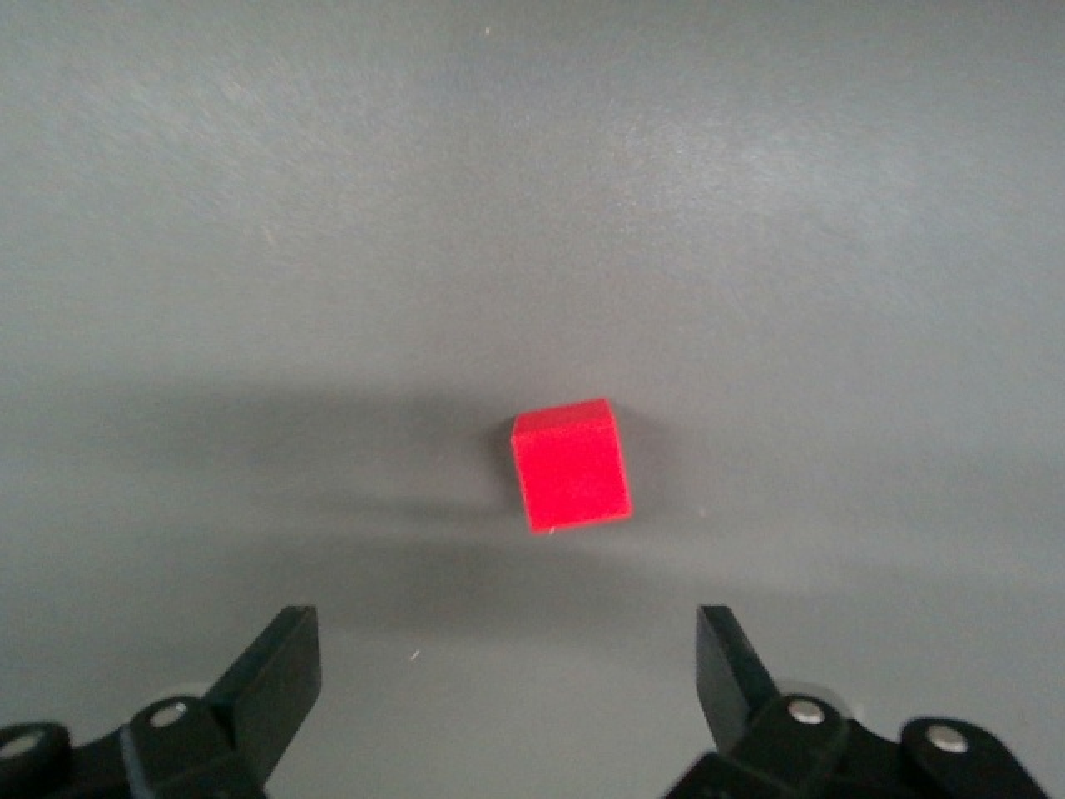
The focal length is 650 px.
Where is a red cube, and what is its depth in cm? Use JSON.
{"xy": [568, 448], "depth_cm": 21.3}
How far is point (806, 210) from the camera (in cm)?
23.3
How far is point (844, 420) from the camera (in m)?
0.247
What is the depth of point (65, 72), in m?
0.225
